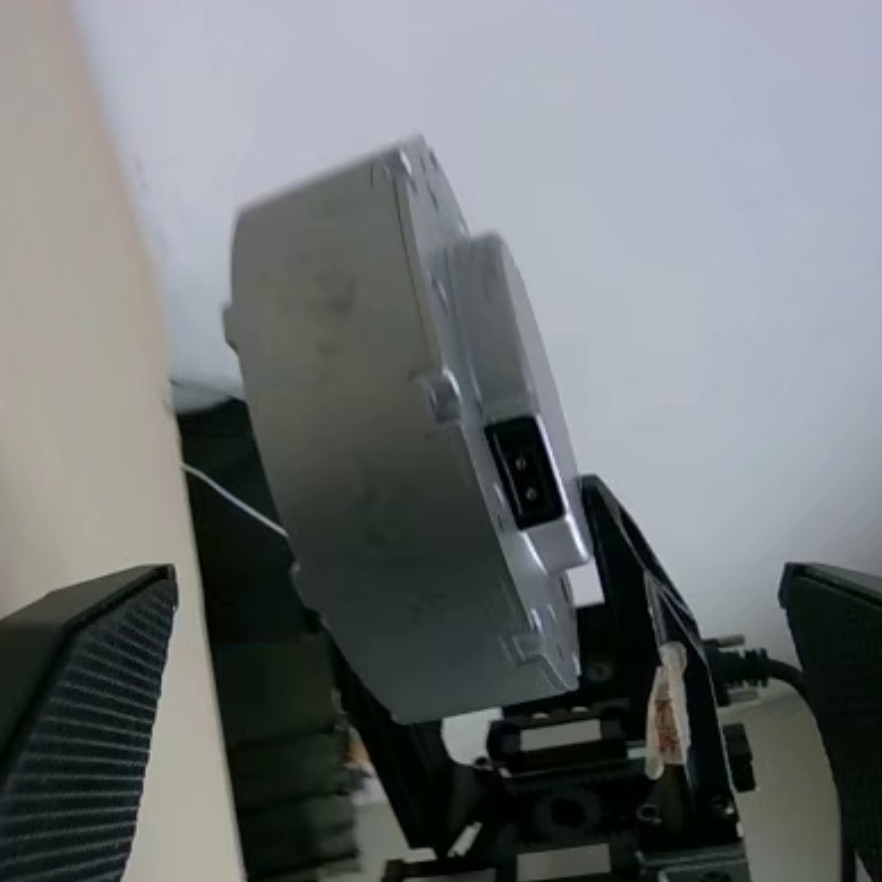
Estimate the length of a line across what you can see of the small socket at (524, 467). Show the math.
Physical span ≈ 1.5 cm
Edges: (508, 418), (544, 524)
Span in the image = √((544 − 508)² + (524 − 418)²) = 112 px
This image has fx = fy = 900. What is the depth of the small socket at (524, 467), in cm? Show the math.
Depth = focal length × physical span / span in the image = 900 × 1.5 / 112 = 12.1 cm
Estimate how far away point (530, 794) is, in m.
0.187
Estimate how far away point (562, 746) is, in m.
0.186
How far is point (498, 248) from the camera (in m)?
0.117
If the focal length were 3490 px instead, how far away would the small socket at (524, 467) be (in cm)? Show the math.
Depth = focal length × physical span / span in the image = 3490 × 1.5 / 112 = 46.7 cm
